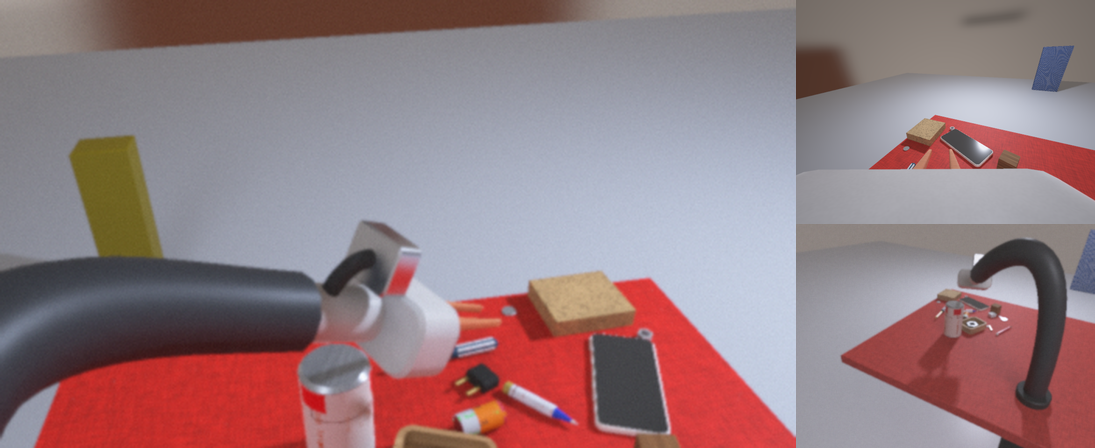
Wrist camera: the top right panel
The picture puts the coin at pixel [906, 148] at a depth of 14.5 inches.
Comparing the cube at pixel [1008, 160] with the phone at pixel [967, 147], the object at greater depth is the phone.
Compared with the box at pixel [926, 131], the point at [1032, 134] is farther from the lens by 41.3 inches.
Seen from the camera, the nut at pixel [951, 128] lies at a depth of 17.7 inches.
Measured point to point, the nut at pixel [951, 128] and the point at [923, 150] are 5.4 inches apart.
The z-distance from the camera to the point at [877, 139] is 58.4 inches.
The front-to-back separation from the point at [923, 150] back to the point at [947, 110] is 68.4 inches.
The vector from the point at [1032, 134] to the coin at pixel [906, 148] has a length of 62.3 inches.
